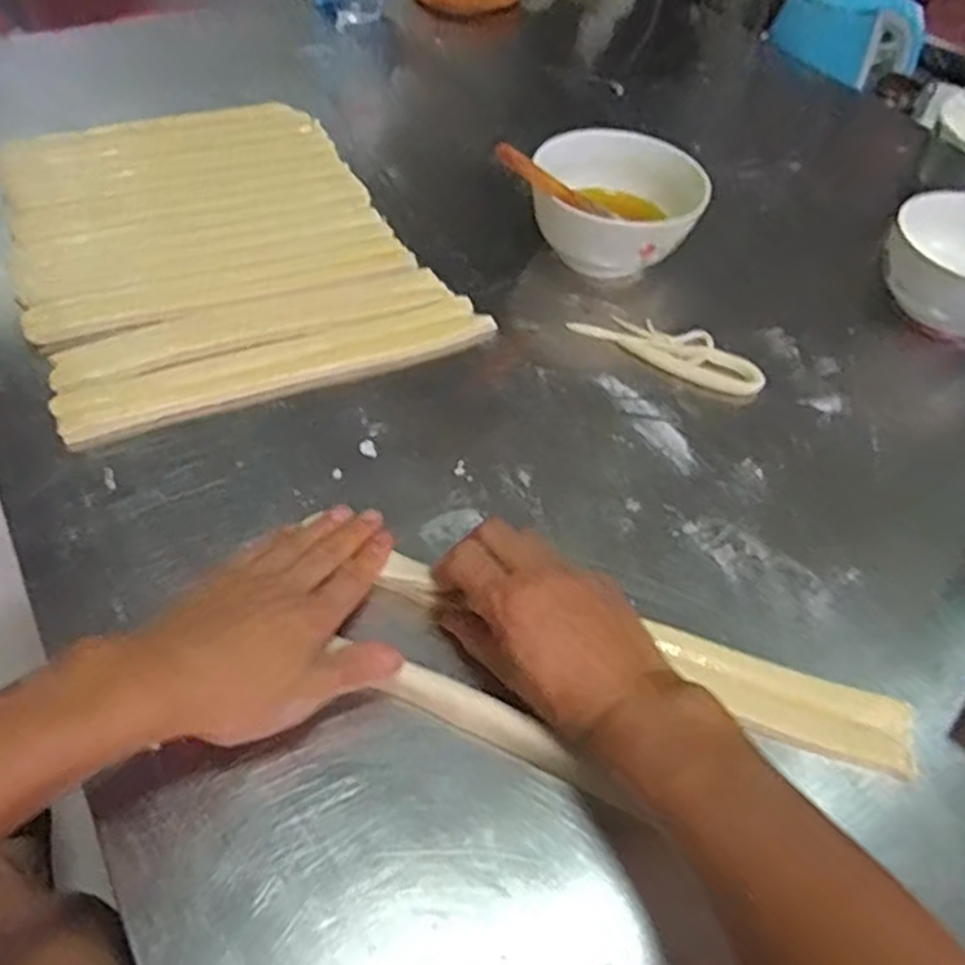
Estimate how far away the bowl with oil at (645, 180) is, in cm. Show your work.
Edges: (531, 198), (711, 198)
True span ≈ 15.9 cm
Span in pixels = 711 - 531 = 180 px
Focal length ≈ 790 px
Distance from the camera = focal length × true span / span in pixels = 790 × 15.9 / 180 = 69.8 cm
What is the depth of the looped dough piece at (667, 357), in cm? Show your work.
Edges: (575, 322), (754, 397)
True span ≈ 15.9 cm
Span in pixels = √((754 - 575)² + (397 - 322)²) = 194 px
Distance from the camera = focal length × true span / span in pixels = 790 × 15.9 / 194 = 64.7 cm
